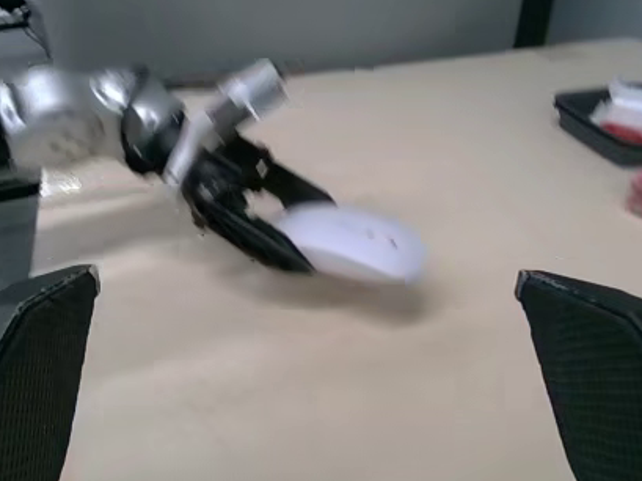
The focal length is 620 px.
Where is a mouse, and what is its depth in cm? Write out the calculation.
Location: (357, 244)
Edge pixels: (283, 231), (424, 255)
Span in pixels = sqrt((424 - 283)**2 + (255 - 231)**2) = 143 px
Actual span ~ 9.2 cm
Distance from the camera = focal length * actual span / span in pixels = 620 * 9.2 / 143 = 39.9 cm
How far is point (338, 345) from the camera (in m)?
0.372
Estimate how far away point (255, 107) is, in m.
0.386
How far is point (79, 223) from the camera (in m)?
0.476
